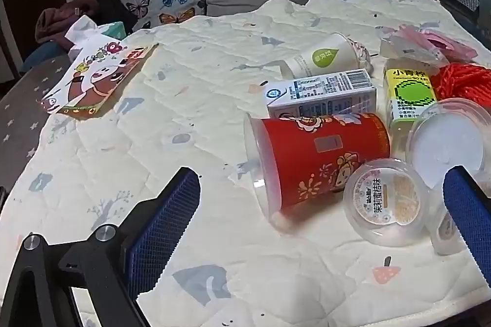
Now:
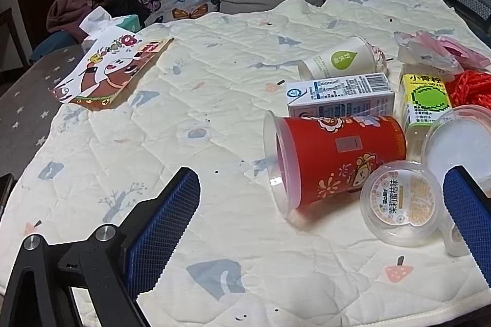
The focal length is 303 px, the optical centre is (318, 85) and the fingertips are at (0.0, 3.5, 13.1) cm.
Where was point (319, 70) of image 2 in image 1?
[301, 69]
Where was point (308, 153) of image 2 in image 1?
[287, 154]
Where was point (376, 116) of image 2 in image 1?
[358, 114]
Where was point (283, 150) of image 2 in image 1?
[262, 152]
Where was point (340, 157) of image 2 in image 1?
[320, 157]
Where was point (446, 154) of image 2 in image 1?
[432, 150]
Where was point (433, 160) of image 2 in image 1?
[419, 156]
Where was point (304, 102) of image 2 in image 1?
[283, 102]
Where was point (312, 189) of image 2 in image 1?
[293, 191]
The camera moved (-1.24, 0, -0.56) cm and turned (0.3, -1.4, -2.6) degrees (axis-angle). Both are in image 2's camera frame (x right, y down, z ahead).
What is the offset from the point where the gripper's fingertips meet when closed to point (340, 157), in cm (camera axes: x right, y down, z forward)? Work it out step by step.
Match in image 1: (320, 157)
Lens distortion: small
Corrected for the turn = (320, 157) rotated by (-0.3, 1.4, 2.6) degrees = (324, 159)
Disparity in x = 324 - 340 = -16 px
Pixels from centre = 324 - 318 = 6 px
Depth = (focal length × move right - pixels from centre × move ahead) / disparity = (303 × (-1.24) - 6 × (-0.56)) / (-16) = (-375.72 - (-3.36)) / (-16) = -372.36 / (-16) = 23.3 cm
Right of the camera ≈ 1.8 cm
Down from the camera ≈ 5.7 cm
Offset = (right, down, depth) - fingertips = (1.8, 5.7, 23.3) - (0.0, 3.5, 13.1) = (1.8, 2.2, 10.2) cm
Is that point where the fingertips would close? no
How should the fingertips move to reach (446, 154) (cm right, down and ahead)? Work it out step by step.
Match in image 1: (432, 150)
Lens distortion: too large to triangulate
Depth ≈ 25.6 cm
Right of the camera ≈ 11.8 cm
Down from the camera ≈ 6.4 cm
Offset = (right, down, depth) - fingertips = (11.8, 6.4, 25.6) - (0.0, 3.5, 13.1) = (11.8, 2.9, 12.5) cm
Is that point where the fingertips would close? no
